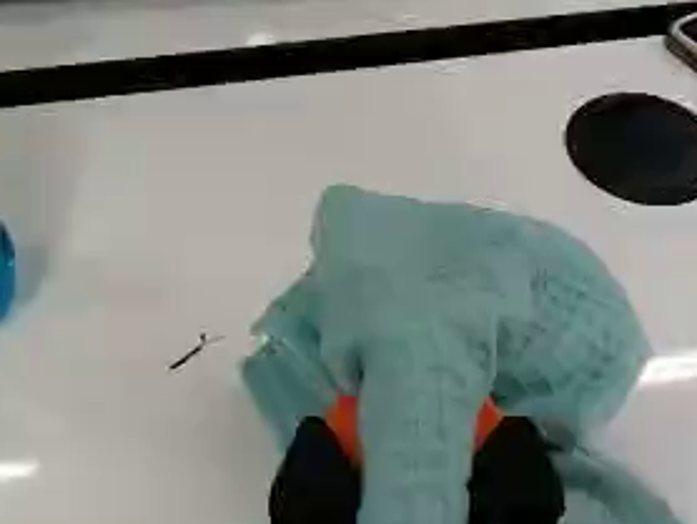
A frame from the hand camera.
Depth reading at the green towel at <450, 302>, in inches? The green towel at <450, 302> sits about 5.5 in away.
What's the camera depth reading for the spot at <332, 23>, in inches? Its depth is about 16.1 in.
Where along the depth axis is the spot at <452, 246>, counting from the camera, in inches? 6.1 in from the camera.
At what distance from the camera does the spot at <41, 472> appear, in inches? About 9.9 in.
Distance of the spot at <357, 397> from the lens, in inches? It's roughly 5.5 in from the lens.
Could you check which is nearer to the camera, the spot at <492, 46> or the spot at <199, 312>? Looks like the spot at <199, 312>.
